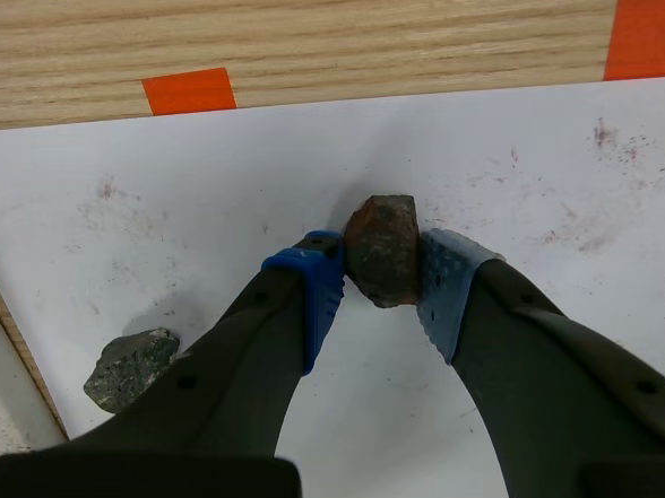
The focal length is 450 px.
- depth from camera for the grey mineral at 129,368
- 0.119 metres
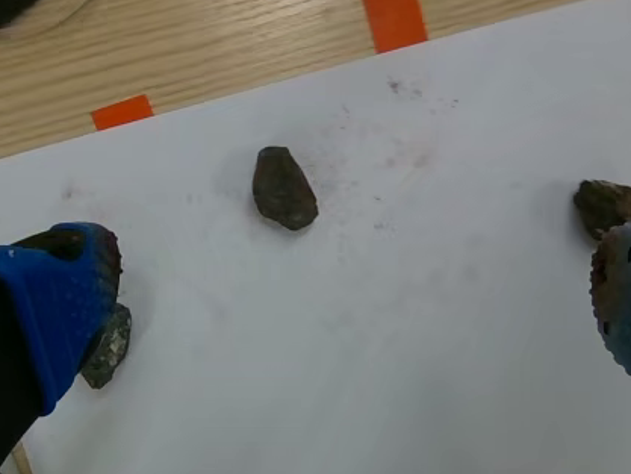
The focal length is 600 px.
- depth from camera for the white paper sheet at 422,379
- 0.222 metres
